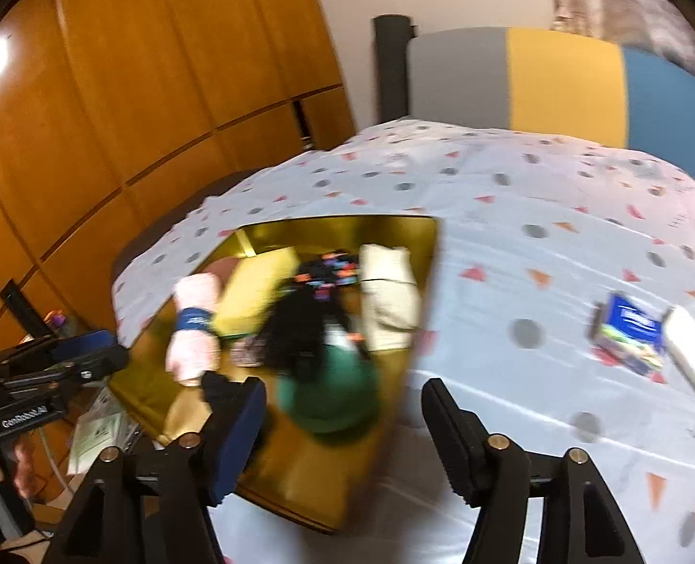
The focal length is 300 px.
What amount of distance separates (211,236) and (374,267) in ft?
1.275

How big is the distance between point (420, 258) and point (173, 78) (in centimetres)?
103.5

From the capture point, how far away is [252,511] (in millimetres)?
158

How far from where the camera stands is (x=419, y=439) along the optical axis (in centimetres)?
17.7

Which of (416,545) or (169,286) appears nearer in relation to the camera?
(416,545)

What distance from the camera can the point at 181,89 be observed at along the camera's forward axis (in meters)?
0.740

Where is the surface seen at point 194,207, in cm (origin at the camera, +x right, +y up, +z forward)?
(-42.6, 21.7, 73.1)

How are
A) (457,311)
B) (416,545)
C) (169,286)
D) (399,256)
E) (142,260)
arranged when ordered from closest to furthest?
(416,545) → (457,311) → (399,256) → (169,286) → (142,260)

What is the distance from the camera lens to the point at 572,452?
0.059 m

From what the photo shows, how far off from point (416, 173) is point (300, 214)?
0.750 feet

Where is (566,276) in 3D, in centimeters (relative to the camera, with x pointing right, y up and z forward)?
(23.4, 1.1, 25.1)

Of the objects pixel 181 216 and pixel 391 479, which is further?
pixel 181 216

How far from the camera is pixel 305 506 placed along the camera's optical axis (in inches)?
6.11

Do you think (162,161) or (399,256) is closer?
(399,256)

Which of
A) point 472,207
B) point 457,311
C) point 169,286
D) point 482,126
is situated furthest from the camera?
point 482,126

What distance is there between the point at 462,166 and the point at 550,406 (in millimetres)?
463

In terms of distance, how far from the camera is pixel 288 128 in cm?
115.4

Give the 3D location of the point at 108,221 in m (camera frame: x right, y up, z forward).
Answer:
(-0.754, 0.211, 0.694)

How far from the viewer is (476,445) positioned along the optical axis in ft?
0.227

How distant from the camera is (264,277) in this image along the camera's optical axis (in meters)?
0.298

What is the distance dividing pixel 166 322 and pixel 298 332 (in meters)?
0.194

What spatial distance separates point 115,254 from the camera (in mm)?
737

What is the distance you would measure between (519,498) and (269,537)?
183 mm
